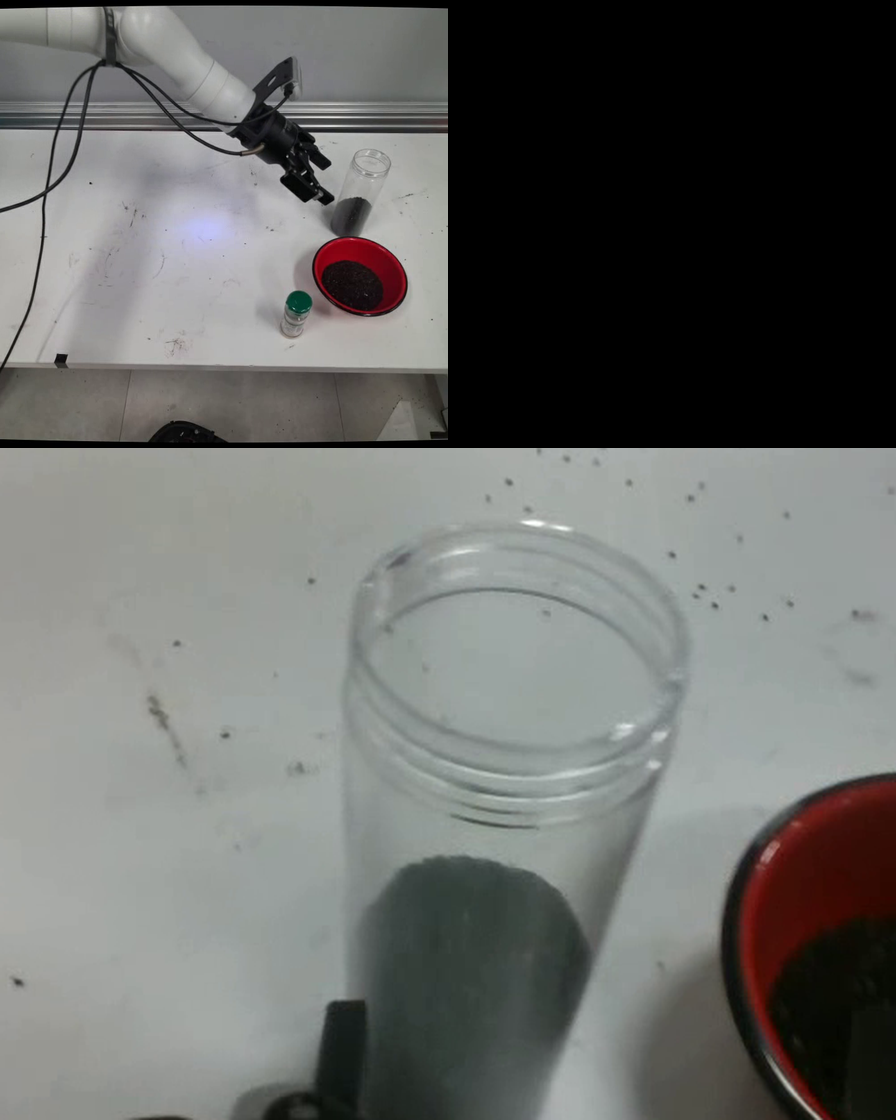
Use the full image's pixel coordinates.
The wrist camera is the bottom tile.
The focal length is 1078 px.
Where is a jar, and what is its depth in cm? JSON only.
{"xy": [512, 802], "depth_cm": 18.7}
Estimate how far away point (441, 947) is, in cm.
22.7
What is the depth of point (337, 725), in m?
0.42
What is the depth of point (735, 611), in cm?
47.7
